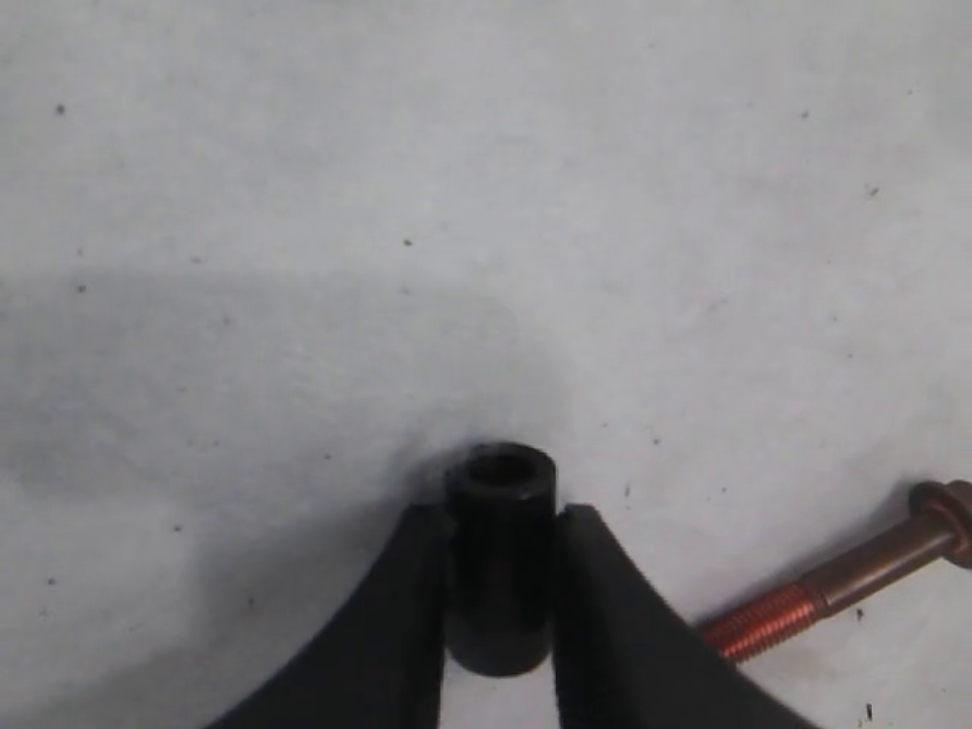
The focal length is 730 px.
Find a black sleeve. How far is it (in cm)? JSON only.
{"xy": [500, 577], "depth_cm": 10.6}
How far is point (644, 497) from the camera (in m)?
0.14
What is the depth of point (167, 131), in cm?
9.1
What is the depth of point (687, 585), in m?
0.15
